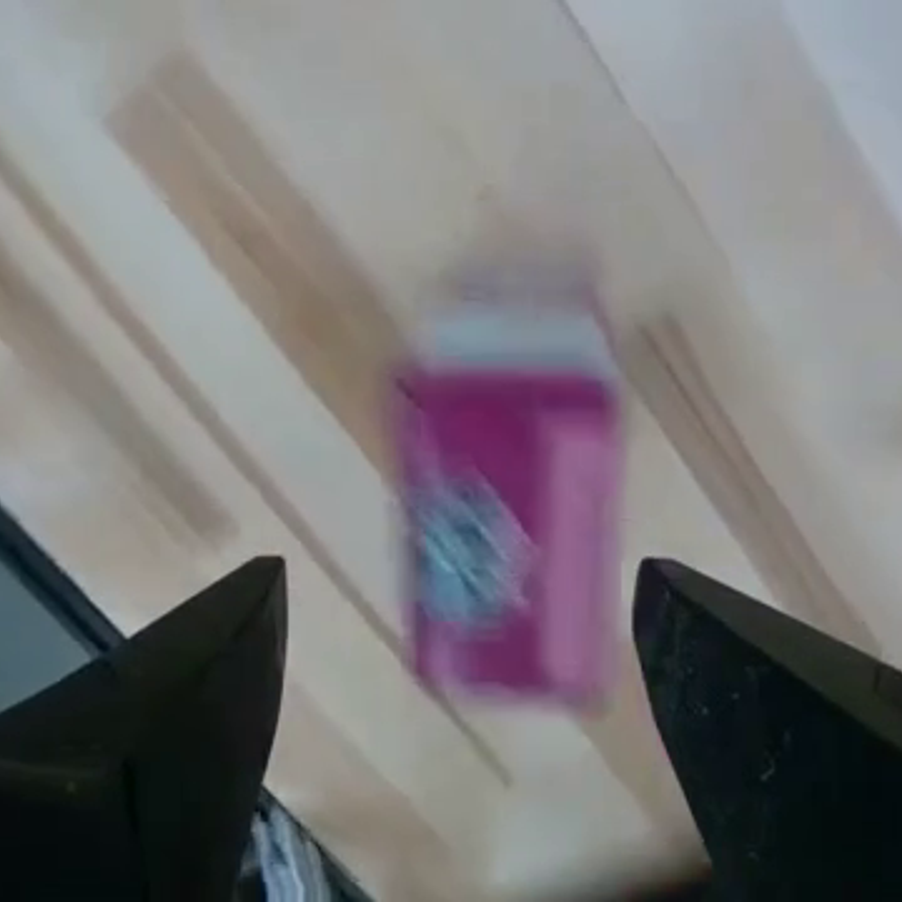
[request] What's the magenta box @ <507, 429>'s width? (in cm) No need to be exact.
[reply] About 4 cm
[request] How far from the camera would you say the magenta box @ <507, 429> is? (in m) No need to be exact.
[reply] About 0.15 m
